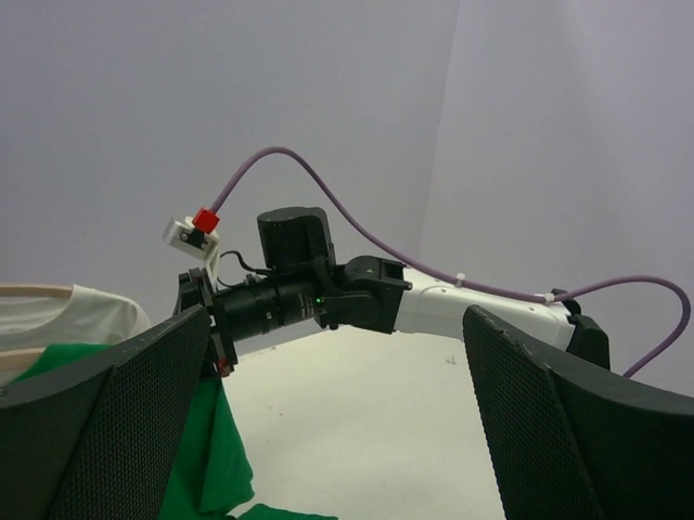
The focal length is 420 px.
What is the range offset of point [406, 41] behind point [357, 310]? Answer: 55 cm.
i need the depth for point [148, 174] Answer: 75 cm.
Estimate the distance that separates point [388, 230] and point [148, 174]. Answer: 63 cm.
